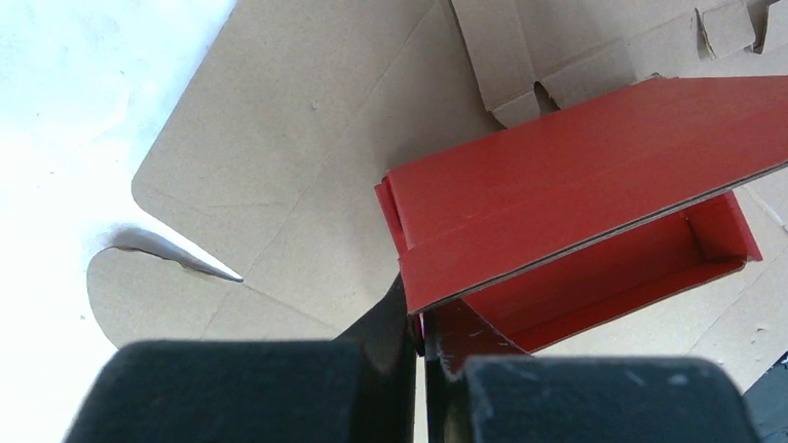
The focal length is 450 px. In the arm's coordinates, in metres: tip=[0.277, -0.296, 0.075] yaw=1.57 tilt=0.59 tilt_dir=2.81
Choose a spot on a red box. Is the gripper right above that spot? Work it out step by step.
Red box: pixel (565, 219)
Spot straight below the gripper: (397, 217)
Gap right in the image ≈ 0.022 m
Gap up in the image ≈ 0.032 m
Image right, in the arm's axes = (cos(yaw), sin(yaw)) = (cos(1.57), sin(1.57)) = (0.001, 1.000)
Image up, in the arm's axes = (-sin(yaw), cos(yaw)) = (-1.000, 0.001)
Move = gap right · image right + gap up · image up = 0.022 · (0.001, 1.000) + 0.032 · (-1.000, 0.001) = (-0.032, 0.022) m
New position = tip + move = (0.277, -0.296) + (-0.032, 0.022) = (0.245, -0.274) m
Length of the move = √((-0.032)² + 0.022²) = 0.039 m
Lined up (within 0.02 m)? 0.039 ≥ 0.02, so no
